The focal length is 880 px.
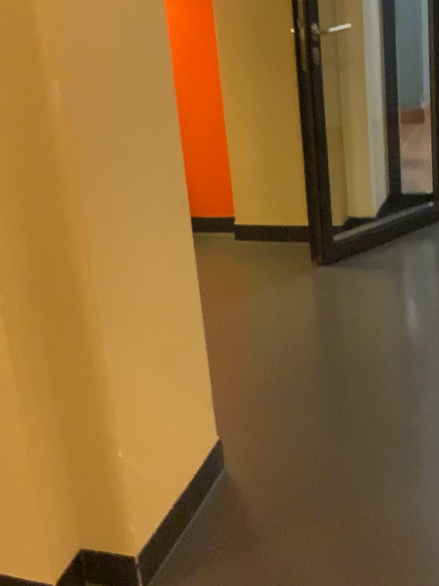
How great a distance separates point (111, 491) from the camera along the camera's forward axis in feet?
6.84

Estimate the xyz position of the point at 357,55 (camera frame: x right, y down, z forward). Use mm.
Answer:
(657, -1128, 4125)

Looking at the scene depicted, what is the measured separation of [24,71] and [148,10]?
465 mm

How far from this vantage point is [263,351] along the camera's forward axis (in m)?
3.26

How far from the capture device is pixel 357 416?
276 centimetres

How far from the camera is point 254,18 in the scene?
4.03m

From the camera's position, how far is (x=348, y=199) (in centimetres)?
432

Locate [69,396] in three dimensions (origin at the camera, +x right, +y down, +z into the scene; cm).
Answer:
(-33, 23, 198)

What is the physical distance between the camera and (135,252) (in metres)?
2.07

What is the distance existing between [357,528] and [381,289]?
1580mm

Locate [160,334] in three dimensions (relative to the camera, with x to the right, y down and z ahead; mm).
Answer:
(-148, 103, 2206)

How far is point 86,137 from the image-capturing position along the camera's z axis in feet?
6.00

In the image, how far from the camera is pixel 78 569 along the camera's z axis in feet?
7.11

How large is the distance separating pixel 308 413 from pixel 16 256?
1280 millimetres

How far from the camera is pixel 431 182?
14.5ft

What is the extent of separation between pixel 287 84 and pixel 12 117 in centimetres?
250
